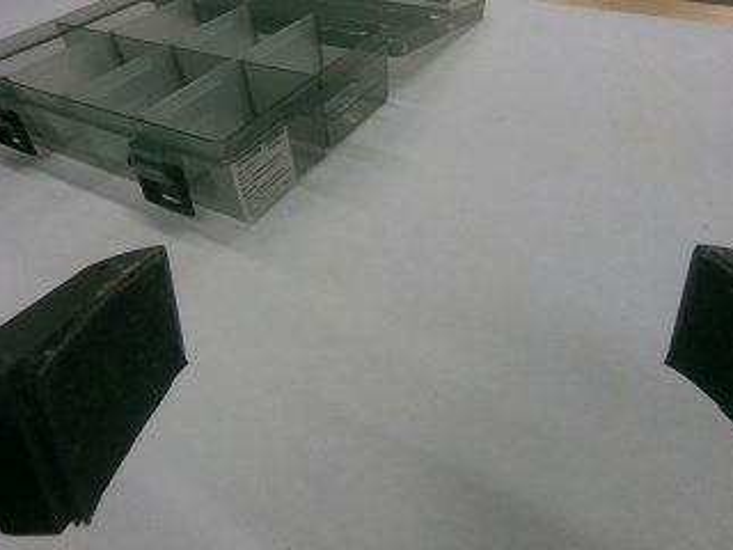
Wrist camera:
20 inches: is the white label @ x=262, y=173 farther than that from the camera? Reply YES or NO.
NO
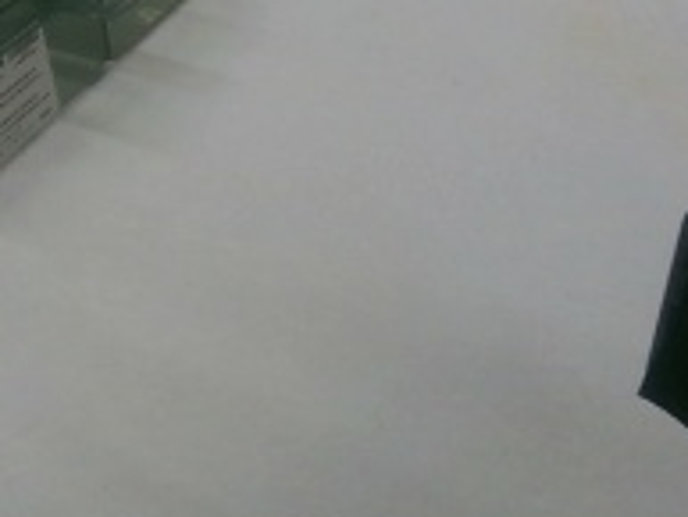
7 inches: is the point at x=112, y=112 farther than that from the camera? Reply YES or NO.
YES
